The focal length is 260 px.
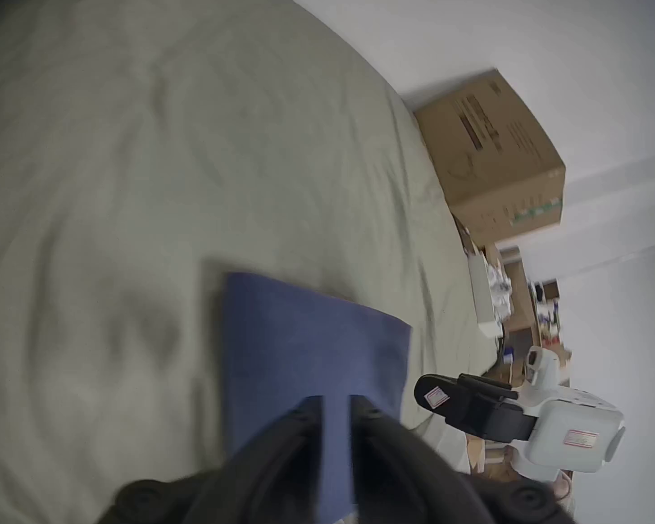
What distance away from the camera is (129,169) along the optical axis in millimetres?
148

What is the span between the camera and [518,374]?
1.143 meters

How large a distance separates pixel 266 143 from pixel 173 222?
0.148 meters

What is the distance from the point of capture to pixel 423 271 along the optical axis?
47.0cm

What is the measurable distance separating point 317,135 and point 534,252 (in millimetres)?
3136

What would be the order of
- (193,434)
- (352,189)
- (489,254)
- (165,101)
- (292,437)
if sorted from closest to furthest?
(292,437) → (193,434) → (165,101) → (352,189) → (489,254)

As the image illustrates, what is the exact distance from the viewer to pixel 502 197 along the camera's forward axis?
2.646ft

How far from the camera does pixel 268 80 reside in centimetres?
30.4

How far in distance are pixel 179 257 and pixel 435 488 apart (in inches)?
7.43

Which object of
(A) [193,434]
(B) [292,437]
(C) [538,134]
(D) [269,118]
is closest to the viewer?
(B) [292,437]

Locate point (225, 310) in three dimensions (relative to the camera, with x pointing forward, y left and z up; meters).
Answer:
(0.174, 0.075, -0.034)

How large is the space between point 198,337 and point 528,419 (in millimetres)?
279

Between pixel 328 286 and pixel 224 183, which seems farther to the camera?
pixel 328 286

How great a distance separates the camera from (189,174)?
0.611 feet

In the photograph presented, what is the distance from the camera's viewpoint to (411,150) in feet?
2.398

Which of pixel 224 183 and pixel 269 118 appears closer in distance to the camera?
pixel 224 183

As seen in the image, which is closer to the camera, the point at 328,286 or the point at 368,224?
the point at 328,286

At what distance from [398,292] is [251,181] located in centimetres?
25.7

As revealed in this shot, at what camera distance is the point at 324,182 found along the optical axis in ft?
1.049

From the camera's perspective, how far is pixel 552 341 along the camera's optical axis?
1806mm

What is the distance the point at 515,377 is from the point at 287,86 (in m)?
1.726

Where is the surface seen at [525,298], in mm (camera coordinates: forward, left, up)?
(1502, -1448, -229)

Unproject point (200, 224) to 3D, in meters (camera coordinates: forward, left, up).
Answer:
(0.183, 0.098, 0.031)
